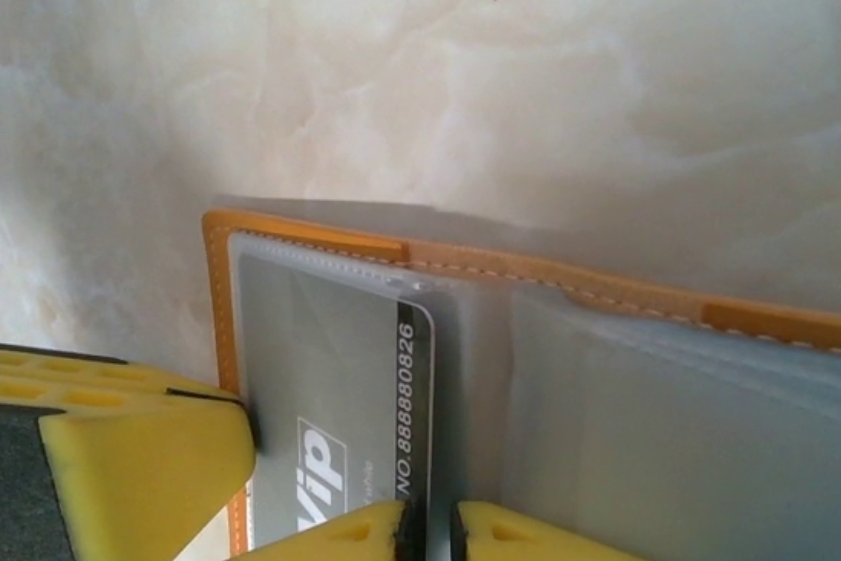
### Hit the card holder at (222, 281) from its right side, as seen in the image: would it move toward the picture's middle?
No

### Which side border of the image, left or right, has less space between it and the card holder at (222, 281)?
Left

